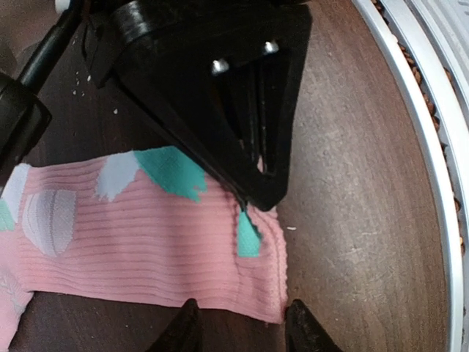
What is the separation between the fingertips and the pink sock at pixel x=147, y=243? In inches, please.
Close to 2.1 inches.
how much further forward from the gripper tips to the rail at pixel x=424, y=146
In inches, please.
1.9 inches along the approach axis.
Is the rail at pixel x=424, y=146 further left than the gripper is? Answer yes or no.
no
